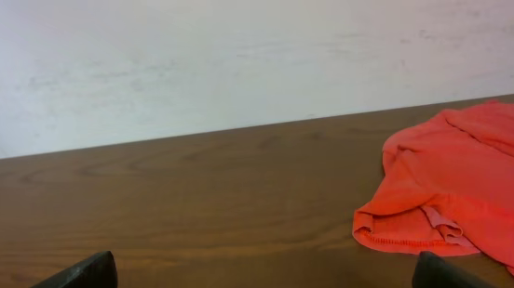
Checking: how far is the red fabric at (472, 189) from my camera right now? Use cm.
34.0
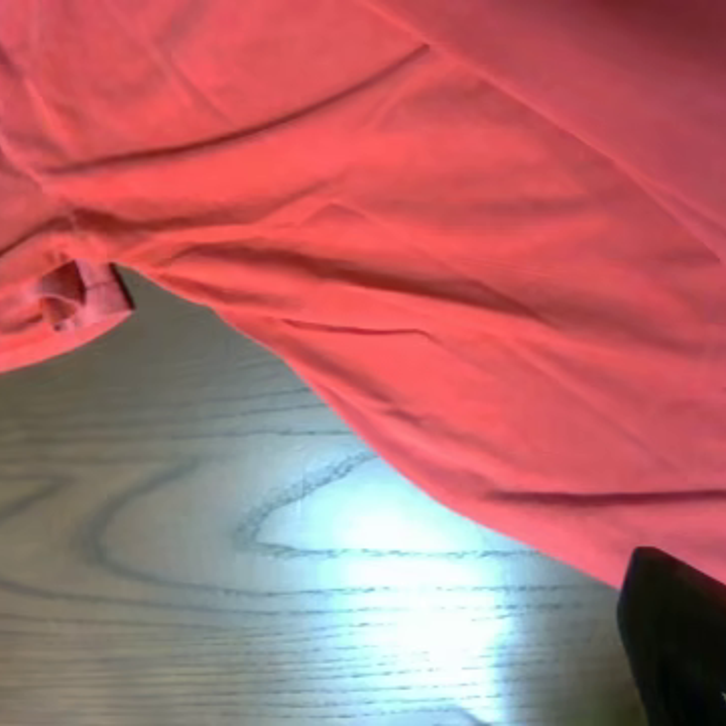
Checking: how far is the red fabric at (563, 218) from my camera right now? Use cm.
28.3
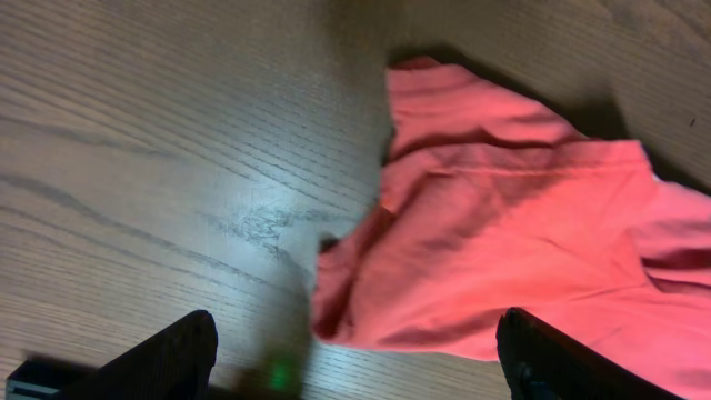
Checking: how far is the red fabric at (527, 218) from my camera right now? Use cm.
25.1
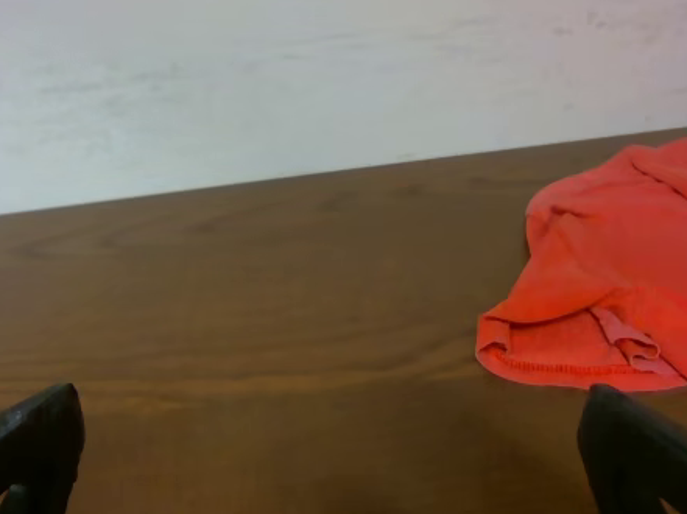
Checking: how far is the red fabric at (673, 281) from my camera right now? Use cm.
33.7
